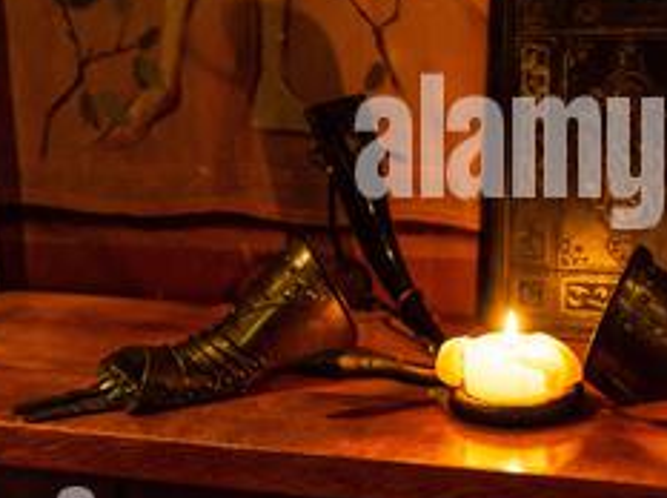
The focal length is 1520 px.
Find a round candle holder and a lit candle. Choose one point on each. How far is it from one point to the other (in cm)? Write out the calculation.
Round candle holder: pixel (516, 413), depth ≈ 121.0 cm
Lit candle: pixel (510, 367), depth ≈ 121.0 cm
Difference across the image ≈ 3.7 cm
Depth difference = 121.0 - 121.0 = 0.0 cm
Straight-line distance = √(difference across the image² + depth difference²) = √(3.7² + 0.0²) = 3.7 cm
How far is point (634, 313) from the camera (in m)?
1.218
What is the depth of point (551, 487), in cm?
113.2
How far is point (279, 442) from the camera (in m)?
1.191
